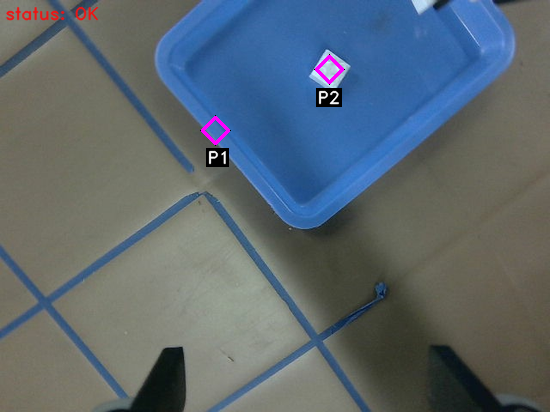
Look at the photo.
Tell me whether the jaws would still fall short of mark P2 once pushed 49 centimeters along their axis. No
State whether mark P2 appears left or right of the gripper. Right
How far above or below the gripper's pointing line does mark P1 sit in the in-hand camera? Up 11.2 centimeters
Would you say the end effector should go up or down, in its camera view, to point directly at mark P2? Up
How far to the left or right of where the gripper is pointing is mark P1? Left 8.0 centimeters
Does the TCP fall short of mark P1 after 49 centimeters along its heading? No
